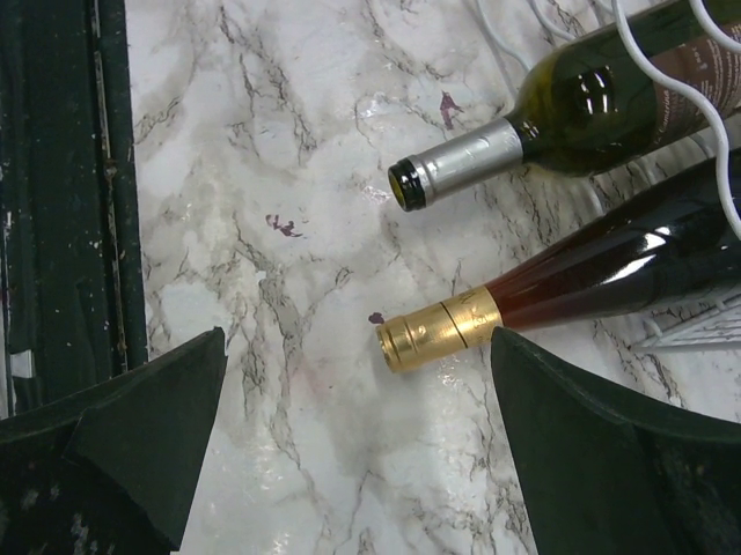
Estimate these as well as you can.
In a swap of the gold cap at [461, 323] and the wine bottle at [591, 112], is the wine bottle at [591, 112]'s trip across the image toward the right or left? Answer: left
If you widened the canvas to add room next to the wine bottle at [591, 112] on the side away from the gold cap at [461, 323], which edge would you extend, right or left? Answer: right
